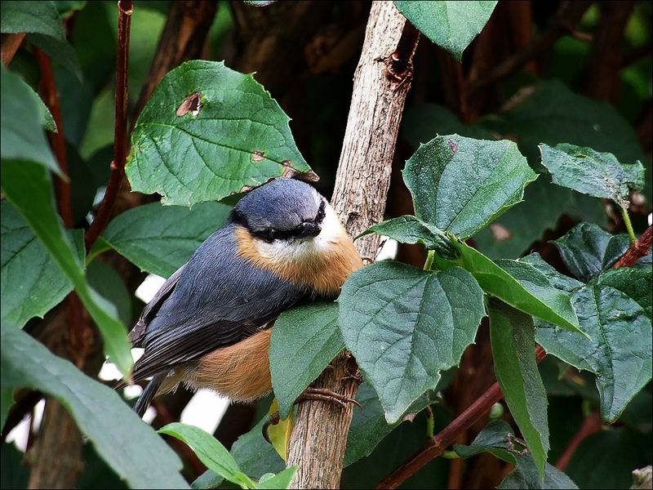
how far away is the bird near (242, 293) from the camera in this shot
(in millimeters)
Answer:
I'd estimate 478 millimetres.
how far away is the leaf with hole near (210, 136) from the camera in this shot
(in millimeters)
Answer:
I'd estimate 405 millimetres.
how far away is point (553, 97) from the camera in this shot
(in millimeters)
Answer:
I'd estimate 533 millimetres.
